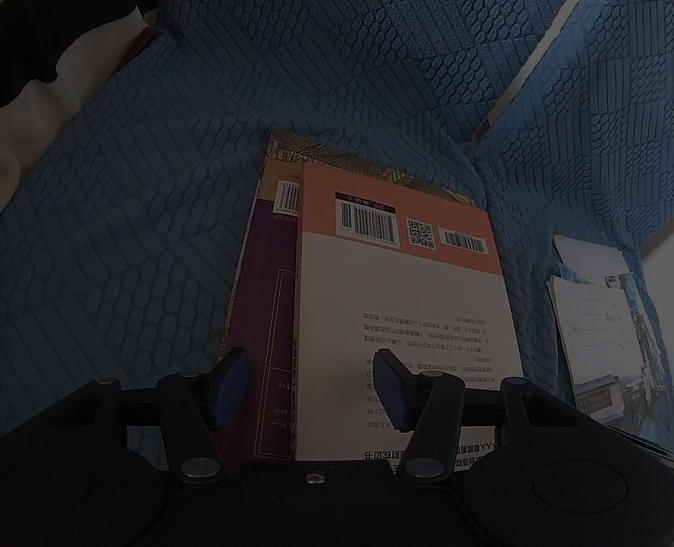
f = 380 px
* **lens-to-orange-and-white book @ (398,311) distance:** 20.5 centimeters
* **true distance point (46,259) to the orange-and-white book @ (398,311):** 20.4 centimeters
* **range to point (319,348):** 17.9 centimeters
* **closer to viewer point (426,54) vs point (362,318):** point (362,318)
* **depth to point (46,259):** 17.2 centimeters
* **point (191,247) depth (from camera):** 21.5 centimeters
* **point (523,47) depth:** 29.5 centimeters
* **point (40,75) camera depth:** 16.9 centimeters
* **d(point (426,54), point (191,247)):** 29.4 centimeters
